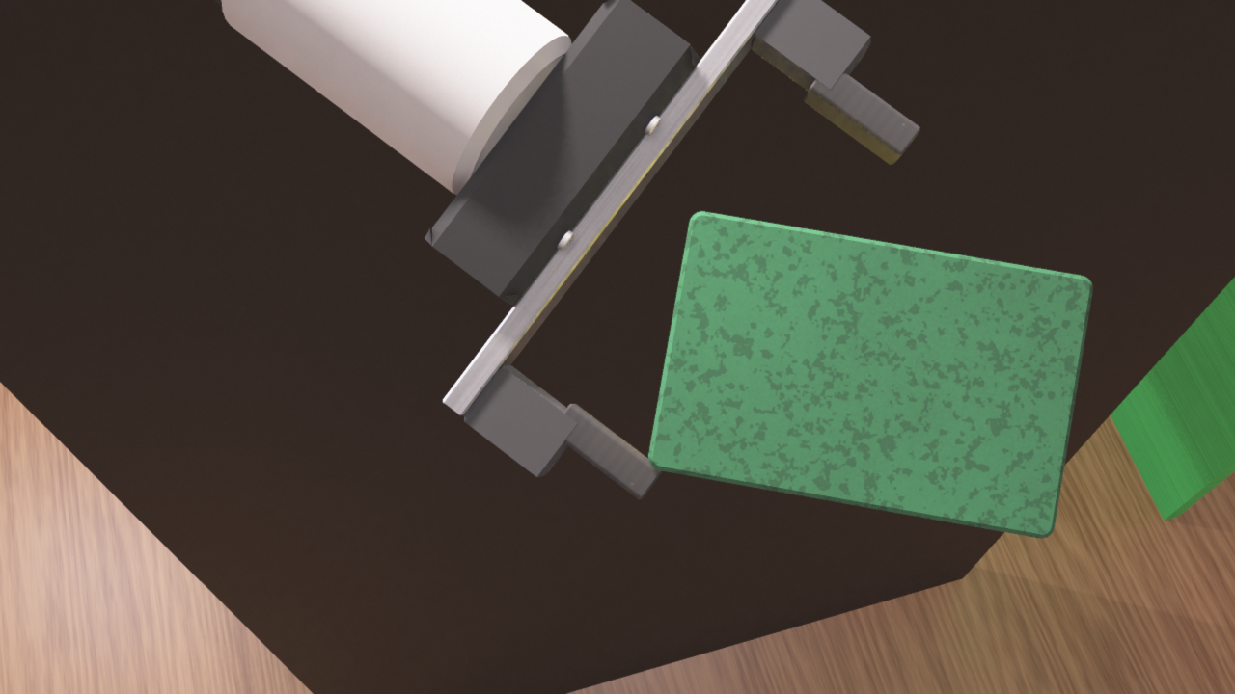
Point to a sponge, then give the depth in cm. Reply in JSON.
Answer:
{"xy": [871, 374], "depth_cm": 28.2}

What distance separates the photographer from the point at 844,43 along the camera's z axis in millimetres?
297

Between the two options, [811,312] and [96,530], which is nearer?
[811,312]

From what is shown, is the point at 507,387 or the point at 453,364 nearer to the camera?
the point at 507,387

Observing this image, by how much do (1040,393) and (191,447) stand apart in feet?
1.45

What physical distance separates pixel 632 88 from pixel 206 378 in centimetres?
32.6

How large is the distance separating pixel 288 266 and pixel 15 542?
3.628ft

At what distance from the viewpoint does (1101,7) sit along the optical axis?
49.5 centimetres

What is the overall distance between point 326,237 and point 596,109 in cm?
22.0

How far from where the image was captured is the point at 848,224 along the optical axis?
0.59 metres

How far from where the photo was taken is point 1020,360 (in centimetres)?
28.1

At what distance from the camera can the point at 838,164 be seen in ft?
1.78

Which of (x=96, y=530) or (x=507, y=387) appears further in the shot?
(x=96, y=530)

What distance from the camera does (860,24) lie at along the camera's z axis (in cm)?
46.1

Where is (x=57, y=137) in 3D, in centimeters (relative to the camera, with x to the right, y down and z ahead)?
(-17.6, -6.6, 39.5)

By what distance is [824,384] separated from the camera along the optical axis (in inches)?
11.13

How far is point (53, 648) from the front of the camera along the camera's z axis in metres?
1.36

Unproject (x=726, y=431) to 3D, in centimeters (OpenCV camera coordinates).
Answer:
(2.4, 1.9, 28.3)
